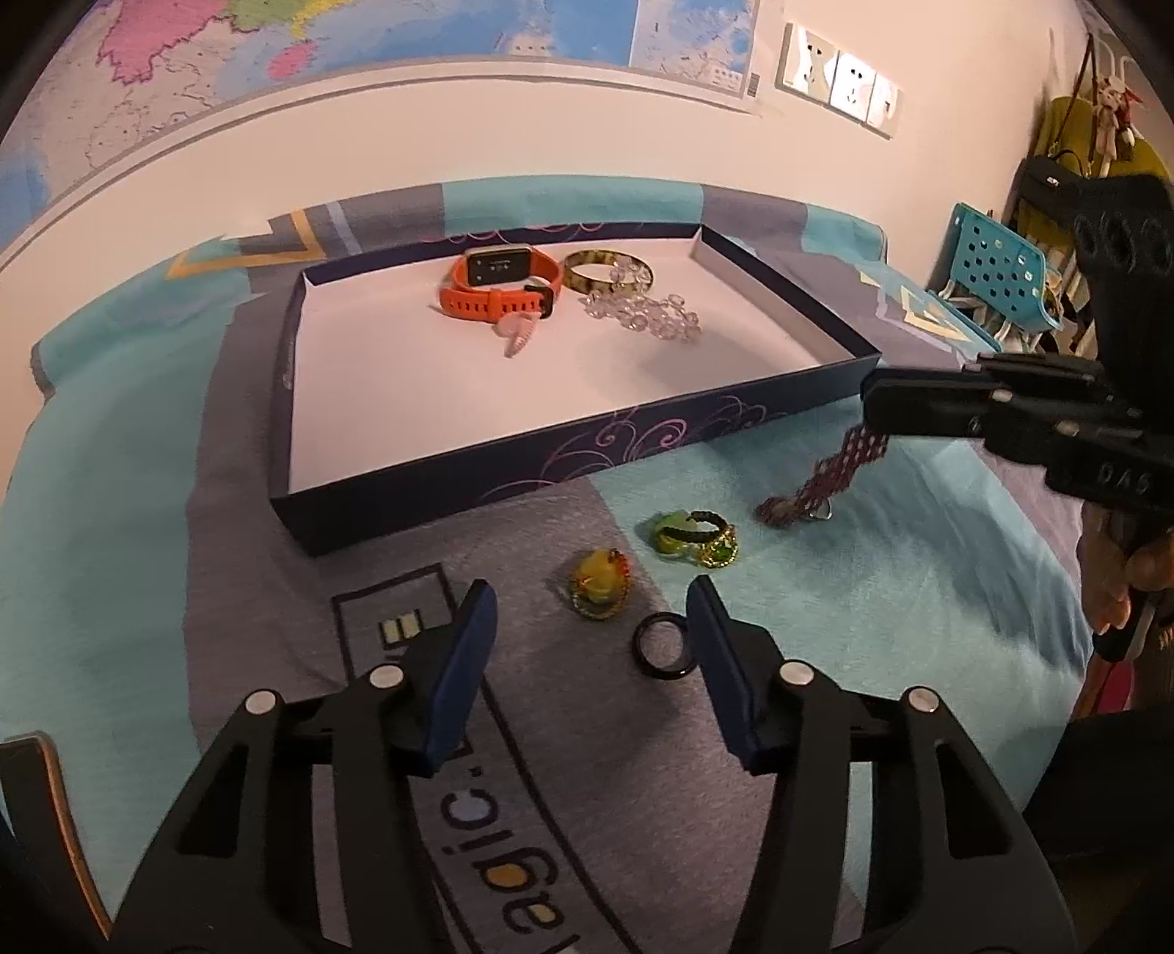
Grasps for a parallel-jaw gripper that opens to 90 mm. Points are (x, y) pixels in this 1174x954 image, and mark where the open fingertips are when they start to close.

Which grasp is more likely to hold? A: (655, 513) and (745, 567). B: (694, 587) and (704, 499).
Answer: B

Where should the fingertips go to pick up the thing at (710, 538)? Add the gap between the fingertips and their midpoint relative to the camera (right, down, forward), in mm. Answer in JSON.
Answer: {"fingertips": [[688, 575], [696, 505]], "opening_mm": 30, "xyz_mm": [36, 23, 156]}

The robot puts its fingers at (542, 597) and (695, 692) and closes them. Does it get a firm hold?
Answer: No

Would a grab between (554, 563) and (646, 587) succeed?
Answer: Yes

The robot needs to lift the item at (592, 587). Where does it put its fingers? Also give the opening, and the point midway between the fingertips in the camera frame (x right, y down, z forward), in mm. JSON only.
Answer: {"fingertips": [[539, 564], [658, 598]], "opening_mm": 40, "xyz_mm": [2, 35, 141]}

